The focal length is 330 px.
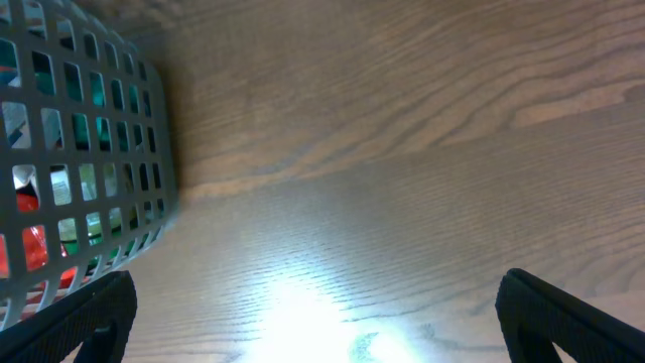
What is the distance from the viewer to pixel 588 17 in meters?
0.303

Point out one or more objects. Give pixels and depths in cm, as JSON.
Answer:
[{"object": "container", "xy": [70, 151], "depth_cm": 21.8}]

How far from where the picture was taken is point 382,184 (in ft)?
1.123

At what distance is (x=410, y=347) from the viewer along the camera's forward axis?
0.350 meters

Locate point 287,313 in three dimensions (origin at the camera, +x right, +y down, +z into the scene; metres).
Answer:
(-0.036, 0.150, 0.368)

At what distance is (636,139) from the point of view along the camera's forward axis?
0.998 ft

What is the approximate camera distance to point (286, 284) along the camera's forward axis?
366 millimetres

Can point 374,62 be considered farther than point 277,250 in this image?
No

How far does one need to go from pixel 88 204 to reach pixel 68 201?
0.017m

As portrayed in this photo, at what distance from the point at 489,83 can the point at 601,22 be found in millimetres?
109

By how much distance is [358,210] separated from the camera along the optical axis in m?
0.348

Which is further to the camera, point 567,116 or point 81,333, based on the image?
point 567,116

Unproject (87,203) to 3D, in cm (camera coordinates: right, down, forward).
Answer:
(-16.4, 1.6, 22.9)

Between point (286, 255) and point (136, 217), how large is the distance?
15.5 cm

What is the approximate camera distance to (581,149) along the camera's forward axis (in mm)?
312

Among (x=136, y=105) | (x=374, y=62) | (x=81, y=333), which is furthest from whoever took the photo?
(x=374, y=62)

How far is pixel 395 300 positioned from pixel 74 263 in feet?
0.946

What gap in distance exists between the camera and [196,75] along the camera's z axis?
36.3 cm
